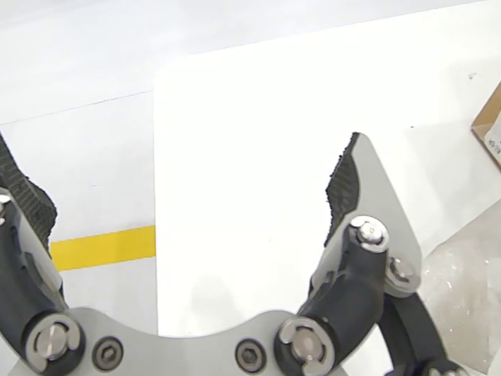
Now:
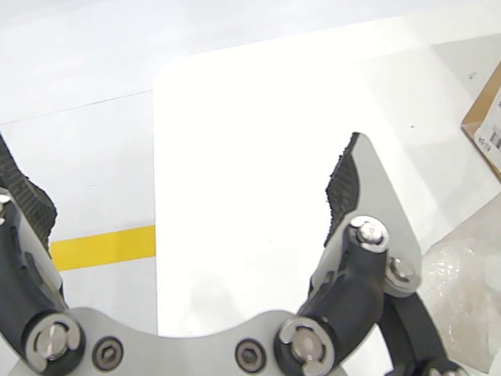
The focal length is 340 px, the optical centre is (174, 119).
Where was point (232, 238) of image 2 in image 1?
[234, 239]
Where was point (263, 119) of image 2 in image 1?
[264, 119]
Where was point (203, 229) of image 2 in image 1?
[204, 229]
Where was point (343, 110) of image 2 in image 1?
[344, 110]
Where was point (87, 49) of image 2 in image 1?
[87, 49]
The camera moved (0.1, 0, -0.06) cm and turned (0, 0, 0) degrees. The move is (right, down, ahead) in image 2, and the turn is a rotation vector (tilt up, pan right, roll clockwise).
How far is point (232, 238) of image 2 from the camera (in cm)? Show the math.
Same point in image 1: (234, 239)
Lens distortion: small
Corrected for the turn = (234, 239) rotated by (0, 0, 0) degrees = (234, 239)
Disparity in x = 234 - 232 = 2 px, too small to triangulate
Depth by eye ≈ 32.7 cm
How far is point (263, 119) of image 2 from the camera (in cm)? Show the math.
Same point in image 1: (264, 119)
Lens distortion: small
Corrected for the turn = (264, 119) rotated by (0, 0, 0) degrees = (264, 119)
Disparity in x = 264 - 263 = 1 px, too small to triangulate
Depth by eye ≈ 40.9 cm
